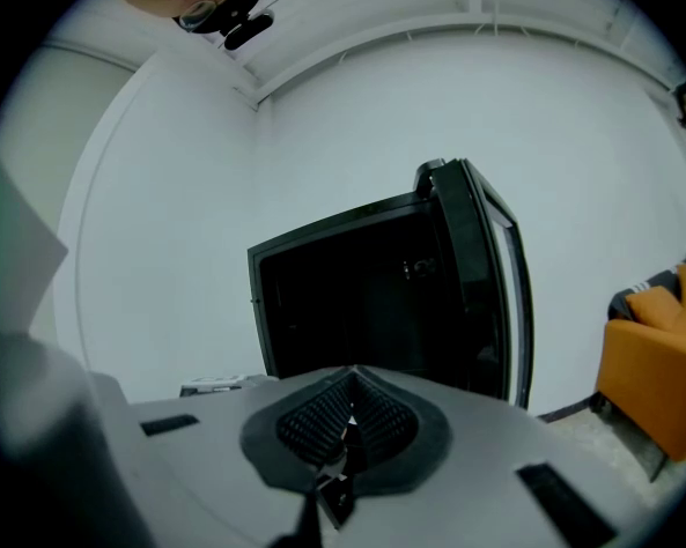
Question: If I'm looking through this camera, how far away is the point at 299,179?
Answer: 96.1 cm

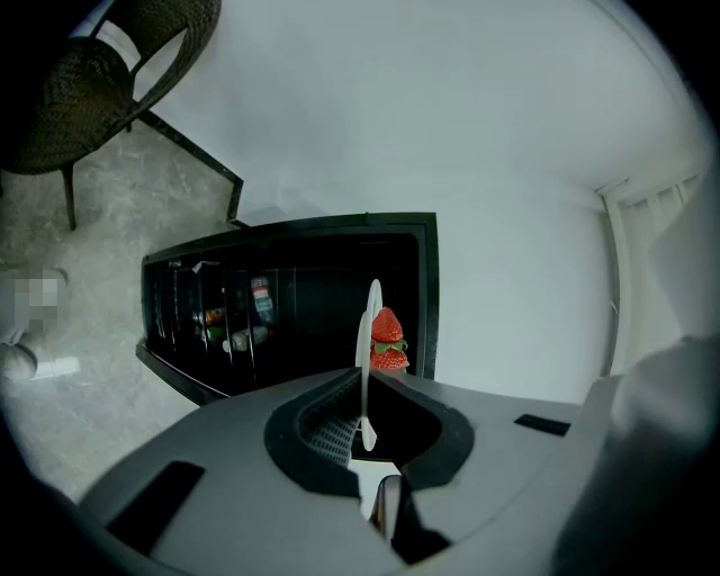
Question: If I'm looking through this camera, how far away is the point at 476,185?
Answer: 69.3 cm

